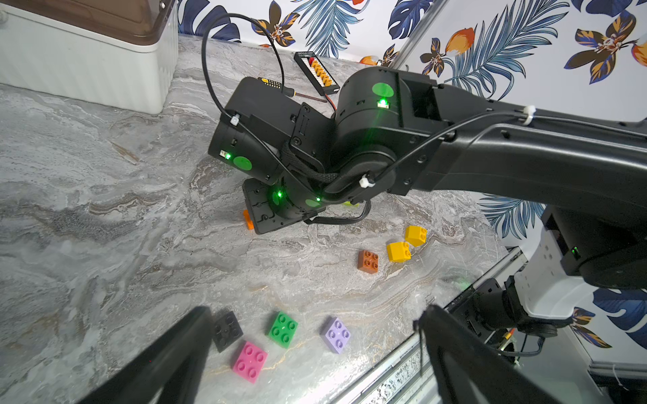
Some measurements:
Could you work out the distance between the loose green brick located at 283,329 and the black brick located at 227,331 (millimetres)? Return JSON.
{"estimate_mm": 73}
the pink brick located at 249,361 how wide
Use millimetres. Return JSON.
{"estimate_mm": 33}
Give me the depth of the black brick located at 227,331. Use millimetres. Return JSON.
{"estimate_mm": 284}
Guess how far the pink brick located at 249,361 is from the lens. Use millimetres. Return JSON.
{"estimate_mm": 281}
